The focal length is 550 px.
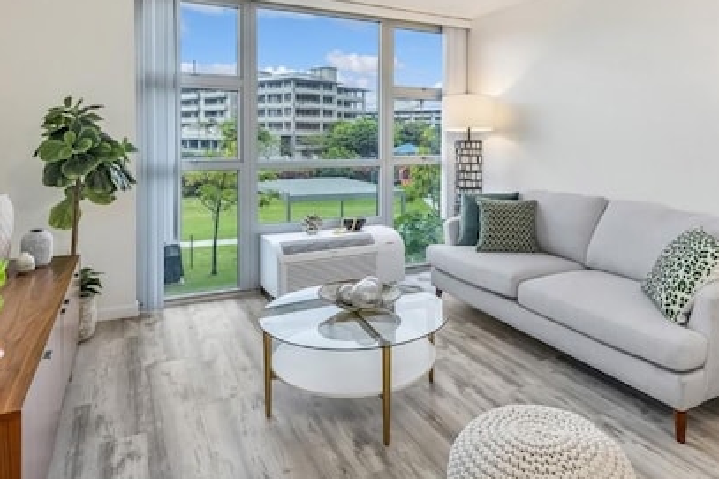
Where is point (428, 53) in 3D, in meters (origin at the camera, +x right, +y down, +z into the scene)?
(0.69, -1.82, 5.29)

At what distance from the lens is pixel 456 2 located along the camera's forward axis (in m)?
4.53

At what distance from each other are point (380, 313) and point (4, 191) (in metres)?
2.68

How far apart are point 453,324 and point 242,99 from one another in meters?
2.44

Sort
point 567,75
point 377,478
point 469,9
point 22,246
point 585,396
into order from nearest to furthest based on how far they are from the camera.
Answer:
1. point 377,478
2. point 585,396
3. point 22,246
4. point 567,75
5. point 469,9

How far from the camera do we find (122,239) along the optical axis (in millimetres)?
4203

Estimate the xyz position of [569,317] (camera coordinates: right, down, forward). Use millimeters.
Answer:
(1121, 413, 2811)

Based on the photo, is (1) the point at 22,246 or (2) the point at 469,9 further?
(2) the point at 469,9

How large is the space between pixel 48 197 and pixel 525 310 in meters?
3.22

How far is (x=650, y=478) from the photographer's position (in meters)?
2.06

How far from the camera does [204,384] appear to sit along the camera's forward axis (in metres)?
3.11

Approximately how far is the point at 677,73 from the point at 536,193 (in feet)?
4.41

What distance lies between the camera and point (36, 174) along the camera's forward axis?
394 centimetres

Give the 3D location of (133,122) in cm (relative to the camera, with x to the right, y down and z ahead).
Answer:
(-157, -83, 414)

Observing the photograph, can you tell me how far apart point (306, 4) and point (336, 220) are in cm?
178

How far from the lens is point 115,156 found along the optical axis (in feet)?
11.7

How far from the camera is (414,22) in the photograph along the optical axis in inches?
197

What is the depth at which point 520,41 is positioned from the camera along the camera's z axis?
452 centimetres

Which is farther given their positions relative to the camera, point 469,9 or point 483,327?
point 469,9

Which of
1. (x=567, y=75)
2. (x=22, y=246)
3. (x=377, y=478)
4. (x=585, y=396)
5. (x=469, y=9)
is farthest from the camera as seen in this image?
(x=469, y=9)

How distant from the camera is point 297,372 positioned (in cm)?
270

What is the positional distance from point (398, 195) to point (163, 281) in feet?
7.14

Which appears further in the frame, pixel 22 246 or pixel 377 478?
pixel 22 246
